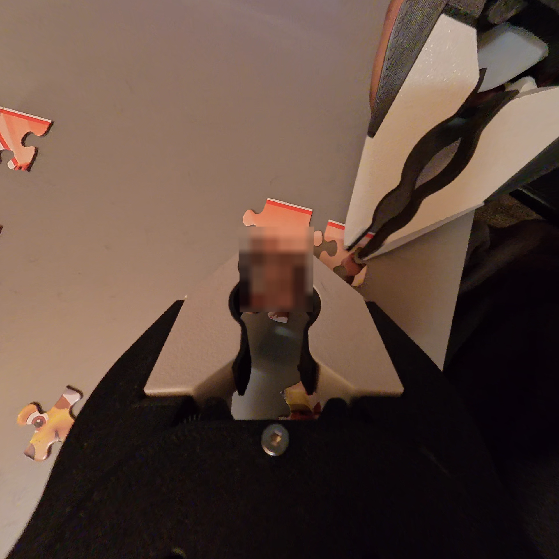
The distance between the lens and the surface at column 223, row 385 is 7 centimetres.
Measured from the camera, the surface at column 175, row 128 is 16 centimetres away.
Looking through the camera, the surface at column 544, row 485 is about 12 centimetres away.
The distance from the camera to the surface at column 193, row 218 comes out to 15 centimetres.
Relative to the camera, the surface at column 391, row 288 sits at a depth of 16 centimetres.
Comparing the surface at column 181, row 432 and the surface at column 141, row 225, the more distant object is the surface at column 141, row 225.
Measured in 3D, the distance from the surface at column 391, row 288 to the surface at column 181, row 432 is 14 centimetres.
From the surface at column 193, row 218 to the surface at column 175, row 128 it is 7 centimetres.
